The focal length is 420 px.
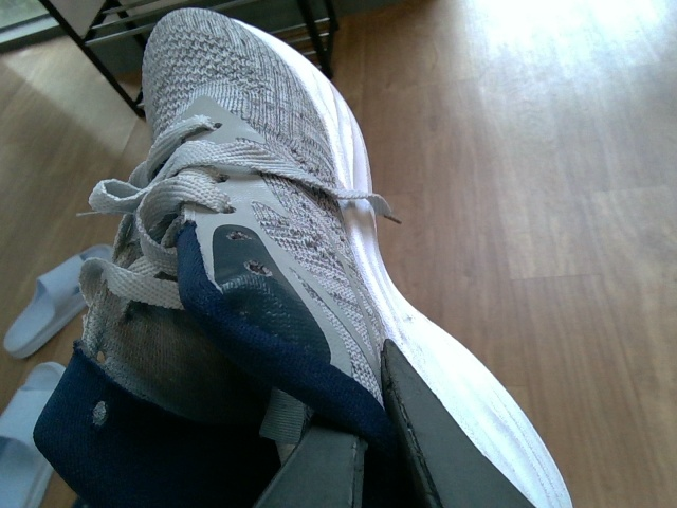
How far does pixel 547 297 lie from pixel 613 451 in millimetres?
185

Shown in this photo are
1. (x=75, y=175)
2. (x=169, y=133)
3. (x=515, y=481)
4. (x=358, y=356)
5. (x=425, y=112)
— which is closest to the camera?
(x=358, y=356)

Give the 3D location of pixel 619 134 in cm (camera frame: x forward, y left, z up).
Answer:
(63.7, -42.8, 19.0)

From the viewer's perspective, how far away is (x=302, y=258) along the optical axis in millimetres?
94

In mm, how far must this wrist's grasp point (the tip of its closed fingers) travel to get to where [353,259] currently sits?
31

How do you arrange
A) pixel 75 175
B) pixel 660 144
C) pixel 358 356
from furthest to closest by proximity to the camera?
pixel 75 175 > pixel 660 144 > pixel 358 356

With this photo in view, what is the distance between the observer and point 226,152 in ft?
0.395

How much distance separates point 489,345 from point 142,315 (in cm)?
49.2

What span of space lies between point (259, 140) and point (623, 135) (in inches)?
27.26

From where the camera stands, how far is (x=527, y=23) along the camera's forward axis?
834mm

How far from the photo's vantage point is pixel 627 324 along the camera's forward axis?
50.3cm

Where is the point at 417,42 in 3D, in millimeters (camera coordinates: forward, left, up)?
(895, -168, 463)

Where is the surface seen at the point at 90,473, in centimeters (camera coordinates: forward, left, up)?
(10.6, 6.3, -5.5)

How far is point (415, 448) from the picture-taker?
0.065 m

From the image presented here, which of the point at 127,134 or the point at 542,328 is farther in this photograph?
the point at 127,134

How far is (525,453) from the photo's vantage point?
0.389 ft

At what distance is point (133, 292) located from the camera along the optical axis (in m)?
0.108

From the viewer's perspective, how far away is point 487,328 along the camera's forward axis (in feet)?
1.785

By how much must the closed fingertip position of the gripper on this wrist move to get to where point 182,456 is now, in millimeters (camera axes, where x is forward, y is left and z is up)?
(16, 51, -33)

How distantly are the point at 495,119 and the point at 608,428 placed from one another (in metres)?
0.499

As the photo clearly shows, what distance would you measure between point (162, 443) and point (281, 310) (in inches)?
2.78

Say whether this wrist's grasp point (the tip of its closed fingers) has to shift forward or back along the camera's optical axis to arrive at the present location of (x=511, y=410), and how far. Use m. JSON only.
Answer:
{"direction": "forward", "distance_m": 0.027}

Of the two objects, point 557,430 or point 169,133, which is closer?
point 169,133

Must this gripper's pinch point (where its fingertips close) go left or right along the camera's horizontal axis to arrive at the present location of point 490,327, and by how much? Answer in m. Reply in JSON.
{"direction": "right", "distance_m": 0.188}

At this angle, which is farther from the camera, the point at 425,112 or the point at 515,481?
the point at 425,112

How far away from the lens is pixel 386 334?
4.32 inches

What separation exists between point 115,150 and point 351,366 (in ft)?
3.603
